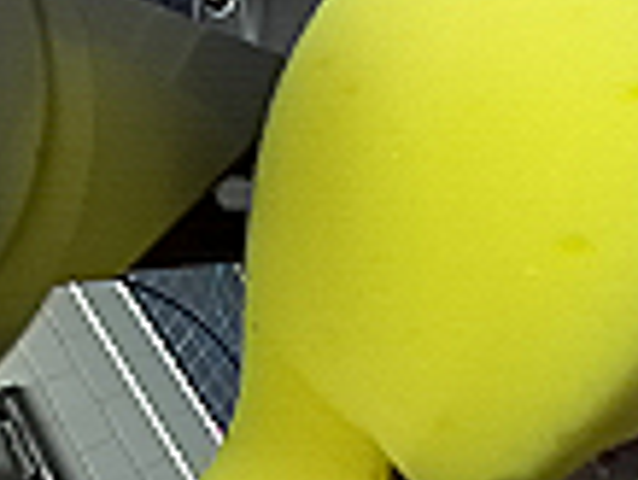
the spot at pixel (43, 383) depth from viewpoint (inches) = 38.8
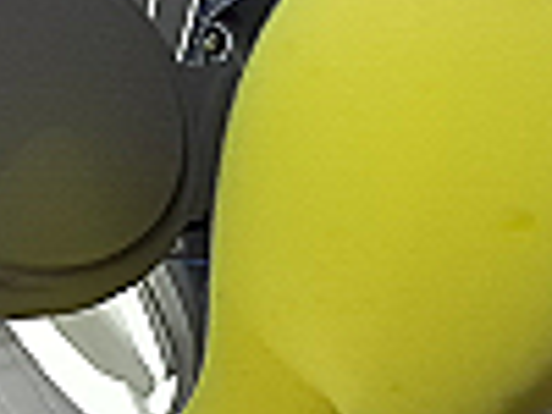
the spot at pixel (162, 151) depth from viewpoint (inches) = 7.3
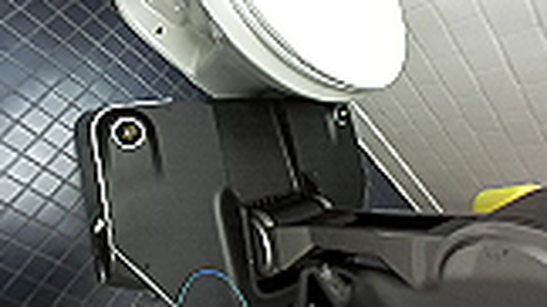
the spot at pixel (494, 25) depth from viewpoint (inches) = 27.9
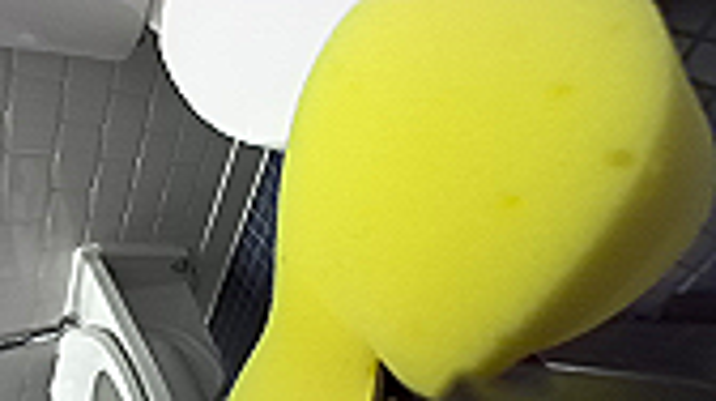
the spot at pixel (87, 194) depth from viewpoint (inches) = 33.8
